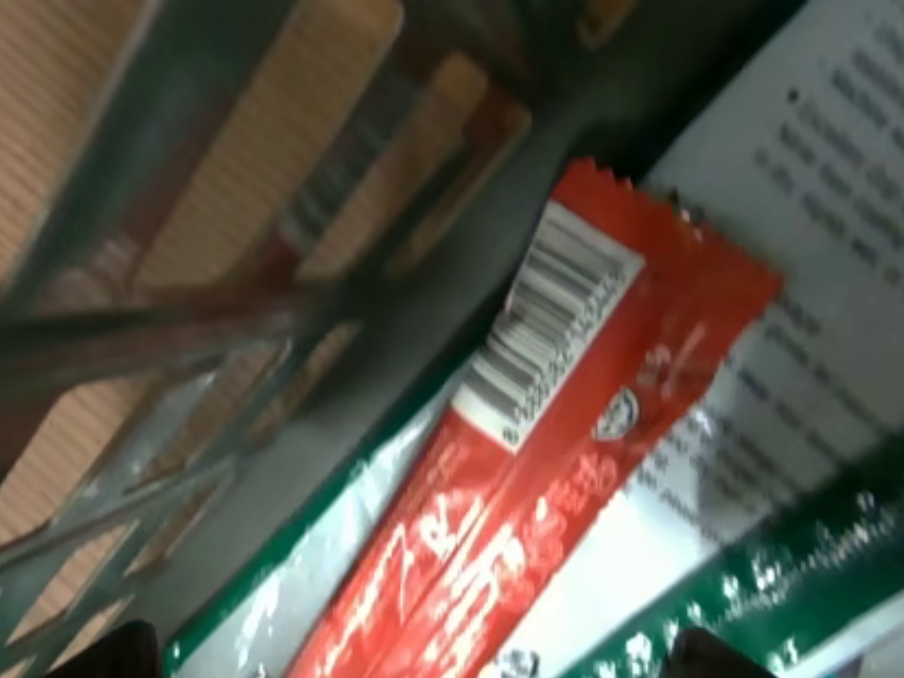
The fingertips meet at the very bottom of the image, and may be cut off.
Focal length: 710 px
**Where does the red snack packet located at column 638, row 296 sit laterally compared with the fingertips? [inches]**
It comes to 1.3 inches right.

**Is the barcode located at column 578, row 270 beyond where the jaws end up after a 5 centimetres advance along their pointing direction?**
no

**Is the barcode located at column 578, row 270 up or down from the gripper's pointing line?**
The gripper should go up.

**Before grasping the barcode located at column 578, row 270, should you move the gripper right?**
yes

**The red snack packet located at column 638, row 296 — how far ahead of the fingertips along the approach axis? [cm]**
2.1 centimetres or so.

